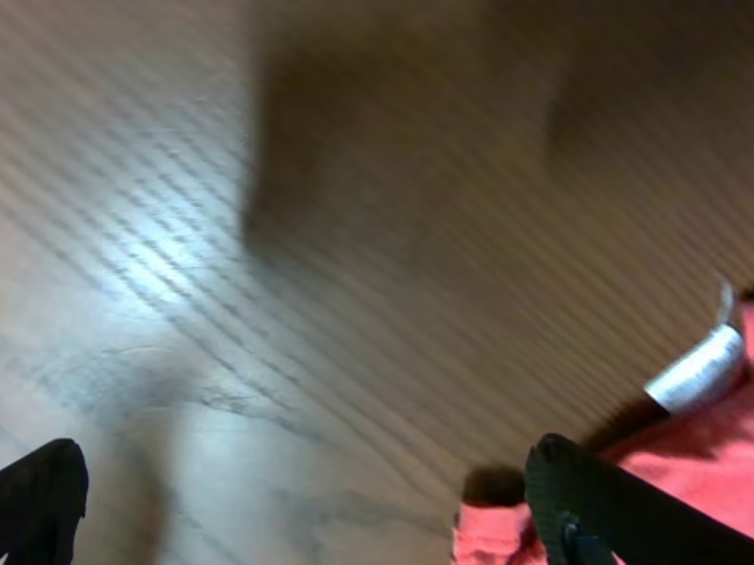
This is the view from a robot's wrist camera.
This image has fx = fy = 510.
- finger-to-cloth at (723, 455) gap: 14 cm.
